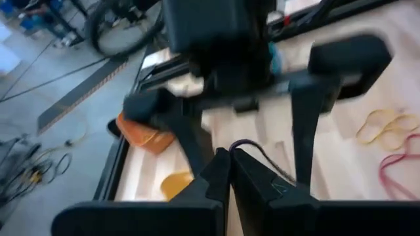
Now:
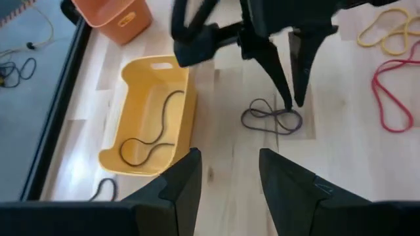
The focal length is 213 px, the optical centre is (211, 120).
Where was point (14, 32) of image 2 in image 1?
[56, 133]
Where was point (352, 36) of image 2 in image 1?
[350, 134]
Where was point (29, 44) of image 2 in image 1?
[67, 142]
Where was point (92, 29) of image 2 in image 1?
[130, 141]
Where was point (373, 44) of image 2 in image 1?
[371, 140]
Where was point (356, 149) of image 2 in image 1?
out of view
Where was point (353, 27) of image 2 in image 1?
[349, 127]
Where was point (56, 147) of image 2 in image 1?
out of view
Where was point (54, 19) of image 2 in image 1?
[90, 118]
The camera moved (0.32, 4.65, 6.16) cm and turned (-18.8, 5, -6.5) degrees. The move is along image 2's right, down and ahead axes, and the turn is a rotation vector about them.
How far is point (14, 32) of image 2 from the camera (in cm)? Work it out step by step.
In image 1: (56, 133)
Lens distortion: small
With the camera's turn undone = (56, 133) rotated by (18.8, -5, 6.5) degrees = (20, 39)
Parallax in y = 39 - 32 = 7 px, too small to triangulate
Estimated depth: about 216.5 cm
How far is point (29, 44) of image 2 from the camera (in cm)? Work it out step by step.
In image 1: (67, 142)
Lens distortion: small
With the camera's turn undone = (67, 142) rotated by (18.8, -5, 6.5) degrees = (35, 51)
Parallax in y = 51 - 44 = 7 px, too small to triangulate
Estimated depth: about 197.2 cm
